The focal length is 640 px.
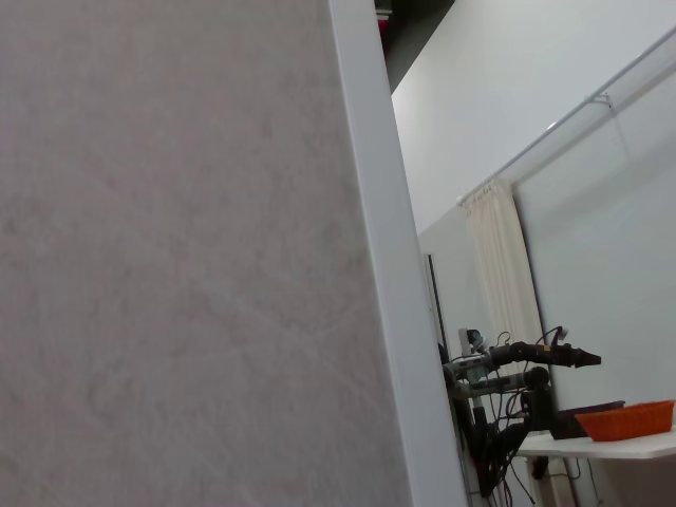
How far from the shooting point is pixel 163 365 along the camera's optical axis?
62.2cm

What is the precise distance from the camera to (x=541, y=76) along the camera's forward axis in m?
2.585

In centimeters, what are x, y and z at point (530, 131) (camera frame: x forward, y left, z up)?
(262.4, -75.8, 50.3)

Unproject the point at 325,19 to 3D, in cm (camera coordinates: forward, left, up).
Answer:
(75.4, 2.2, 27.6)

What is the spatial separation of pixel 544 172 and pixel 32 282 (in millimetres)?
2256

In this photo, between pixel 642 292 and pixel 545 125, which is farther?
pixel 545 125

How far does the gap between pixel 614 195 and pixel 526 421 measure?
0.924 m

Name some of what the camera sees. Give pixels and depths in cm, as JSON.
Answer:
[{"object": "orange tray", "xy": [625, 419], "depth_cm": 189.2}, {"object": "pale wall panel", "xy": [160, 265], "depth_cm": 64.3}]

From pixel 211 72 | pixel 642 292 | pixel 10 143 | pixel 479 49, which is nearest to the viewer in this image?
pixel 10 143

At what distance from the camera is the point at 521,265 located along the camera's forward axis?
262.1cm

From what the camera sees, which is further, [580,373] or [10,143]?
[580,373]

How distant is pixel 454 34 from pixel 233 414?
9.872ft

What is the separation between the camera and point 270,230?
680 mm

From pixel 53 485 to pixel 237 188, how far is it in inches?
12.97

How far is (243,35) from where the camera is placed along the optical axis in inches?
28.45

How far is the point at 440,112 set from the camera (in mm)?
3370

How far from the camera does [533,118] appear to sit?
260.5 cm

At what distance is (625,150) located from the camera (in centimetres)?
215.8
